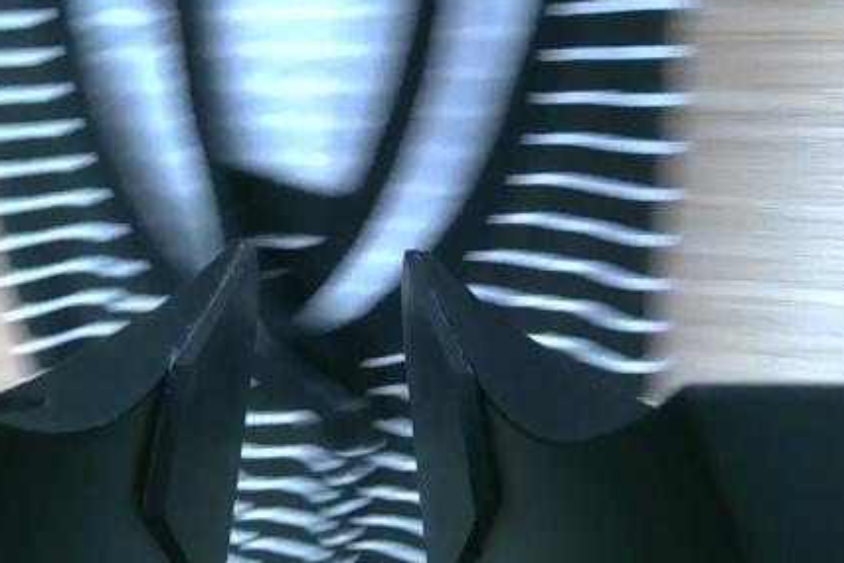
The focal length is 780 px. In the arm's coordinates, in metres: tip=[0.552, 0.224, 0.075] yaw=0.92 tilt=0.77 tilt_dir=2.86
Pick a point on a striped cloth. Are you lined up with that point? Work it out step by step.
Striped cloth: at (356, 0)
Spot straight below the gripper: (392, 208)
Offset right in the picture ≈ -0.009 m
Offset up in the picture ≈ 0.052 m
Picture right, in the arm's axes = (cos(yaw), sin(yaw)) = (cos(0.92), sin(0.92)) = (0.606, 0.796)
Picture up, in the arm's axes = (-sin(yaw), cos(yaw)) = (-0.796, 0.606)
Move = offset right × picture right + offset up × picture up = -0.009 × (0.606, 0.796) + 0.052 × (-0.796, 0.606) = (-0.047, 0.024) m
New position = tip + move = (0.552, 0.224) + (-0.047, 0.024) = (0.505, 0.248) m
Length of the move = √((-0.047)² + 0.024²) = 0.053 m
Lined up (within 0.02 m)? 0.053 ≥ 0.02, so no
